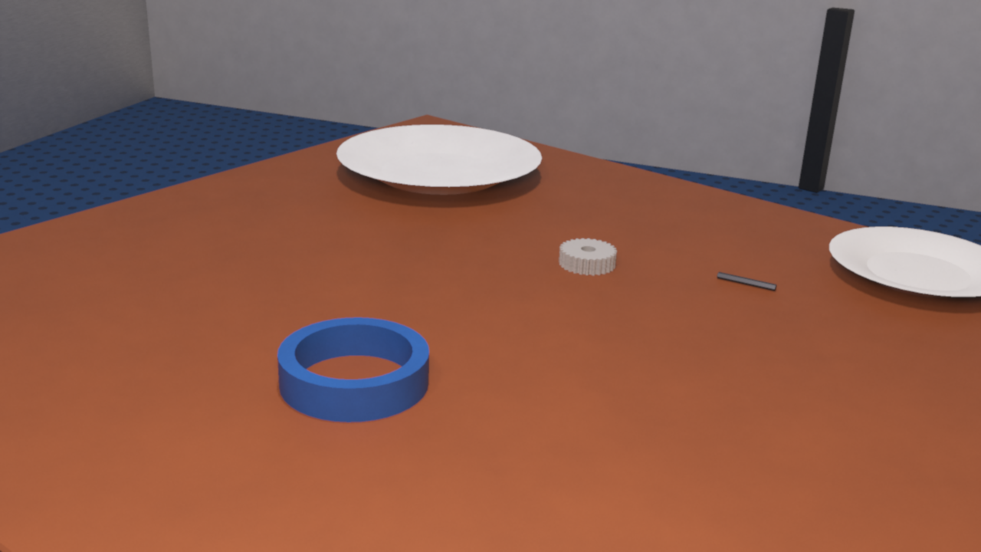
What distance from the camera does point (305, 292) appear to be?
82.2cm

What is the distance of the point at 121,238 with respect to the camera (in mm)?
908

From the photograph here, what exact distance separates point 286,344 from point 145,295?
176 mm

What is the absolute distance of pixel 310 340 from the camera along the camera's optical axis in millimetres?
708

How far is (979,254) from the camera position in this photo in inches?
35.90

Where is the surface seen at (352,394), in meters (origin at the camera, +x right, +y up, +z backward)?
(-0.084, -0.072, -0.644)

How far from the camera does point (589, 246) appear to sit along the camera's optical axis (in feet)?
2.933

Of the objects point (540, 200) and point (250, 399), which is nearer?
point (250, 399)

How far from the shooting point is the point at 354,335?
2.377 ft

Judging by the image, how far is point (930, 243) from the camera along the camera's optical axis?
0.938 metres

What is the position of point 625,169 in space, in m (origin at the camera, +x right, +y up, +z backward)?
(0.144, 0.114, -1.135)

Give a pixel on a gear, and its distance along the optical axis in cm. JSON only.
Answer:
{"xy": [588, 256], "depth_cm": 87.3}

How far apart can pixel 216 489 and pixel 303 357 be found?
0.454ft

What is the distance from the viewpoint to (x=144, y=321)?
0.767m

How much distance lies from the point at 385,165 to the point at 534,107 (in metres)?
2.347

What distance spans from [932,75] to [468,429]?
2710mm

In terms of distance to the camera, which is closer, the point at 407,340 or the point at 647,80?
the point at 407,340

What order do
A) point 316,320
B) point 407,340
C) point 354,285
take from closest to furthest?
point 407,340 → point 316,320 → point 354,285
